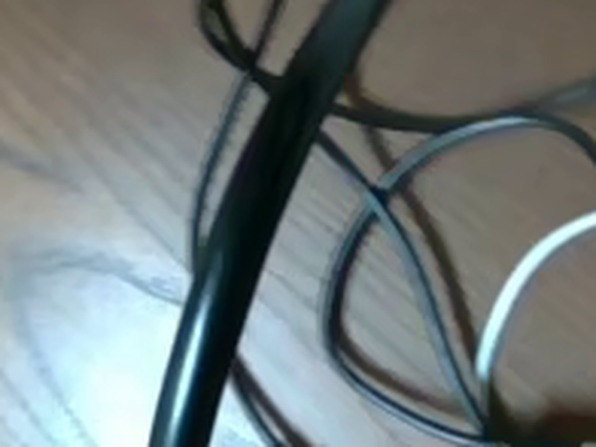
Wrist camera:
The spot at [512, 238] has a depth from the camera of 32.3 cm.
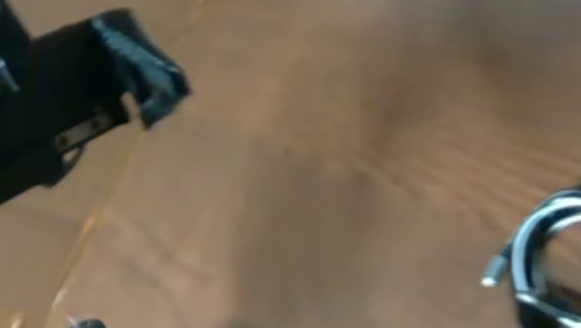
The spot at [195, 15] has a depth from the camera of 109.1 cm.
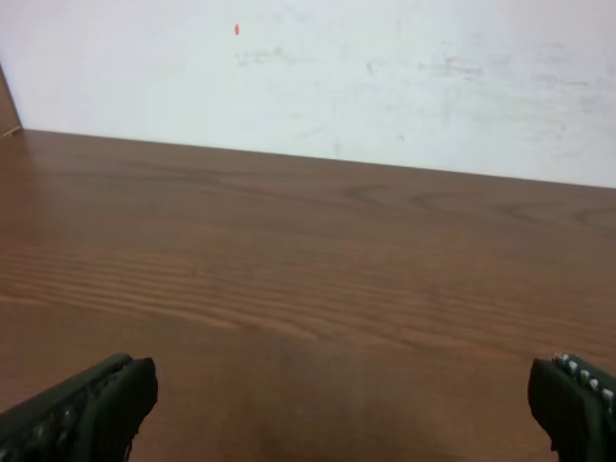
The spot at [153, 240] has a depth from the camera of 43.0 cm.
